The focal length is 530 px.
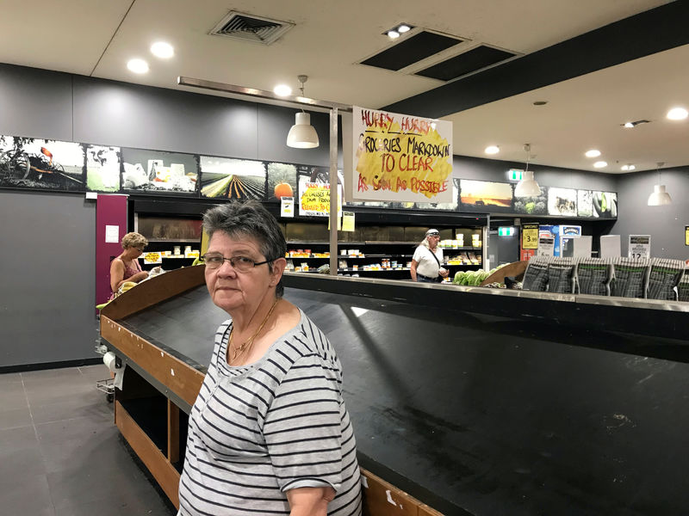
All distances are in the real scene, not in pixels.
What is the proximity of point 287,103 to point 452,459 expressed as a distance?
24.4 ft

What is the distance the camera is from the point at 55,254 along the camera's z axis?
662 centimetres

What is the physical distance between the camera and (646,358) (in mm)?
1312

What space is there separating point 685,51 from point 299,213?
5.27 meters

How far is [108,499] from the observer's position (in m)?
3.10

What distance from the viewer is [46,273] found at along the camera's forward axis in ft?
21.6

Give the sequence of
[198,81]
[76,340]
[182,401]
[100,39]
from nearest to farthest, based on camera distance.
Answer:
[182,401] → [198,81] → [100,39] → [76,340]

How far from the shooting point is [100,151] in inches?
268

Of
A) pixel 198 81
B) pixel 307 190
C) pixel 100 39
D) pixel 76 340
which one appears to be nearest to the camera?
pixel 198 81

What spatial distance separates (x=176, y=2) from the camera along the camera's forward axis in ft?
15.5

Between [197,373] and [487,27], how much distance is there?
4618 mm

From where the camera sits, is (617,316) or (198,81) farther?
(198,81)

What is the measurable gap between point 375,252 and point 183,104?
4.12 metres

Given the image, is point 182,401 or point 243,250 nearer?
point 243,250

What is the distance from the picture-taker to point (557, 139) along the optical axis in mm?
9180

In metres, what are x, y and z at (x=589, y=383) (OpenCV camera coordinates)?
(0.62, 0.32, 1.34)

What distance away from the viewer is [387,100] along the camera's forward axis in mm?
7840

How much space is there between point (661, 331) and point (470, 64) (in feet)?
18.3

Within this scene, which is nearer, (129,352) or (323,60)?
(129,352)

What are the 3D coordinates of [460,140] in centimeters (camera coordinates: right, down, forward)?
(203, -206, 921)

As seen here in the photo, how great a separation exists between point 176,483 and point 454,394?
5.86 feet

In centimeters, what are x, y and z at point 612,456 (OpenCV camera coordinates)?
(59, 44, 115)

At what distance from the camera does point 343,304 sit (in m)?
2.56
